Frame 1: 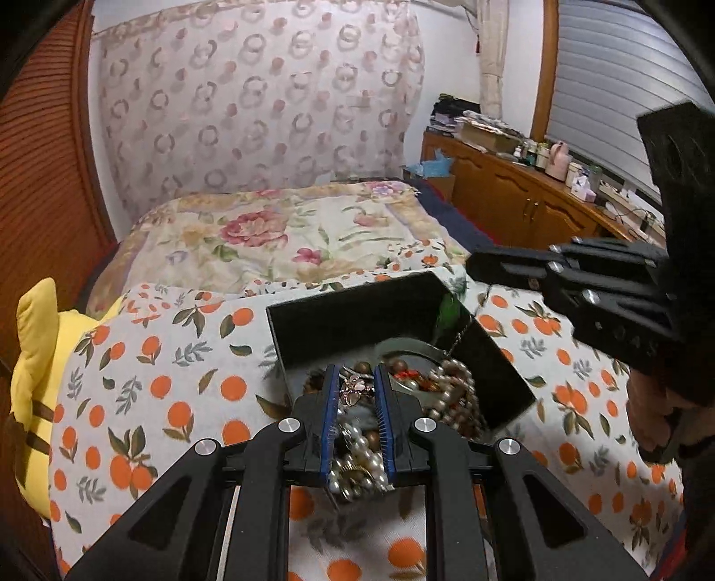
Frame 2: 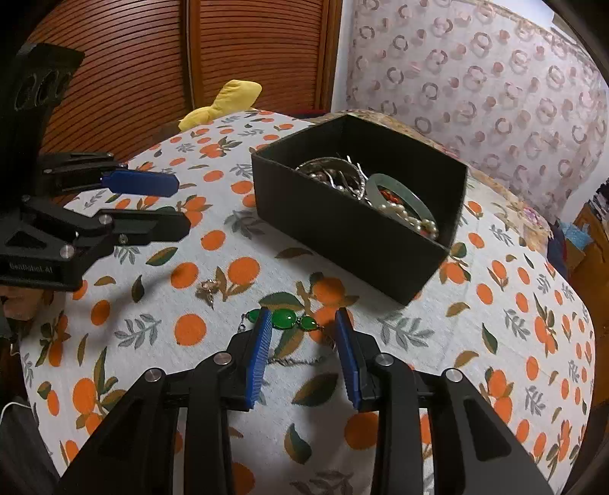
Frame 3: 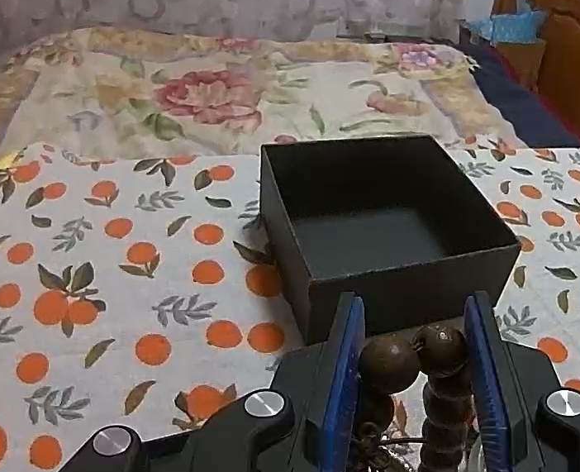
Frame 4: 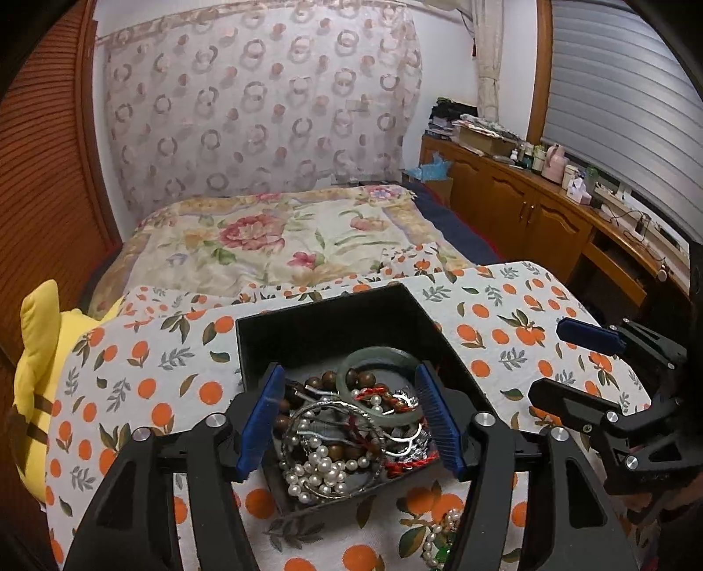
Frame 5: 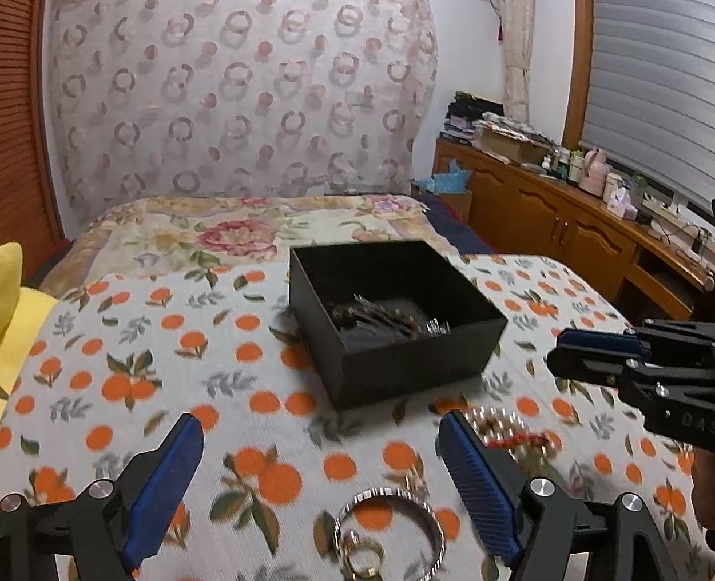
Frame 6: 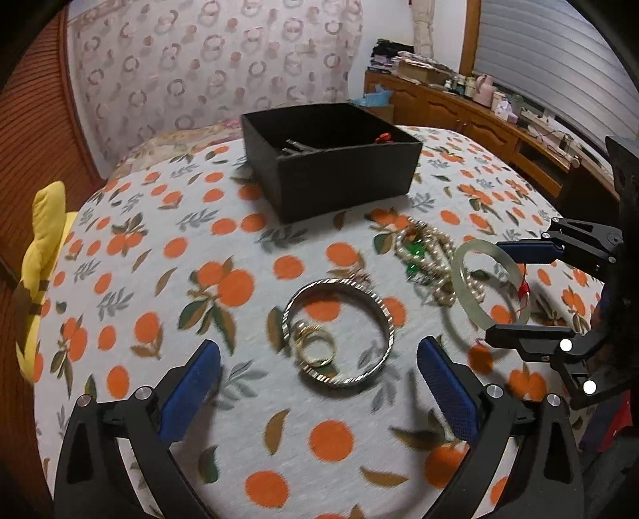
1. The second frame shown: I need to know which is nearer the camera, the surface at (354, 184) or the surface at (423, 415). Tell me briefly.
Pretty sure it's the surface at (423, 415).
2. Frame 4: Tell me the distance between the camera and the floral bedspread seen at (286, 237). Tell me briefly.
Estimated at 0.93 m.
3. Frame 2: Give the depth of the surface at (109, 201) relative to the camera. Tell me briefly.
The depth is 0.20 m.
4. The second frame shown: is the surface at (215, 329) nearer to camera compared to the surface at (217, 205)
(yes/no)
Yes.
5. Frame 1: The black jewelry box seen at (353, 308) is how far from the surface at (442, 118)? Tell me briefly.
The distance is about 2.19 m.
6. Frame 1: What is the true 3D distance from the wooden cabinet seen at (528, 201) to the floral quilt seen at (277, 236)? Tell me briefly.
Close to 1.29 m.
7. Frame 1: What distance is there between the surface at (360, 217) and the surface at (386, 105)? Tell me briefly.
Straight line: 1.26 m.
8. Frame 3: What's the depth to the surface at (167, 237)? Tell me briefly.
The depth is 0.35 m.
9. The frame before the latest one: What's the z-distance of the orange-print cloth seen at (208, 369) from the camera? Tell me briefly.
That's 0.23 m.
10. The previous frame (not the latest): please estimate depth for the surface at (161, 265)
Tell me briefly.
Around 0.87 m.
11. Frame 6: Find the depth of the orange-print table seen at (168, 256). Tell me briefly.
It's 0.16 m away.
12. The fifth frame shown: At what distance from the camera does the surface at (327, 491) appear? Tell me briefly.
Depth: 0.17 m.
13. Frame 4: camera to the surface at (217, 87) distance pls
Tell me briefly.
It's about 1.20 m away.
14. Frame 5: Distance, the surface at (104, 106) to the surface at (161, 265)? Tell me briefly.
Best guess: 1.41 m.
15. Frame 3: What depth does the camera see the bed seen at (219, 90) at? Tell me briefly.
Roughly 1.19 m.
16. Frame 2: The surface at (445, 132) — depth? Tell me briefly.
1.46 m from the camera.
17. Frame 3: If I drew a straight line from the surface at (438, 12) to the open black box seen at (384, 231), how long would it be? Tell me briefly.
Approximately 2.05 m.
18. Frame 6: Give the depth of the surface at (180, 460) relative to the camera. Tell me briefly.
0.08 m.
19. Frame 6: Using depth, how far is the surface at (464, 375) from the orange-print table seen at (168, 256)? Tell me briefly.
roughly 0.20 m
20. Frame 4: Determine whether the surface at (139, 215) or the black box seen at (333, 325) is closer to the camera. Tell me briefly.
The closer one is the black box seen at (333, 325).
